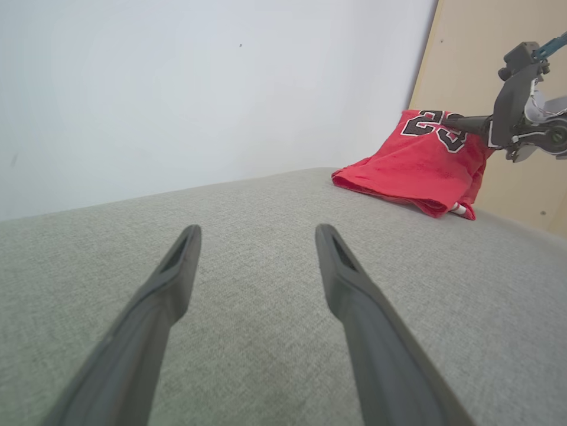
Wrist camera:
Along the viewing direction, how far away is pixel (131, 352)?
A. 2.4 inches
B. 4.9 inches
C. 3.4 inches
A.

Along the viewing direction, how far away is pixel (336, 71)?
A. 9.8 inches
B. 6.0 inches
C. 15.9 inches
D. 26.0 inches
D.

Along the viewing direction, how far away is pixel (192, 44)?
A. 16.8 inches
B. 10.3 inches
A.

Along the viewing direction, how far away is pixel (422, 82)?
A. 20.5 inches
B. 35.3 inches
B.

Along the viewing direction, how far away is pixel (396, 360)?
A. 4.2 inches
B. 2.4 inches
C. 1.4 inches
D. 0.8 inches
B.

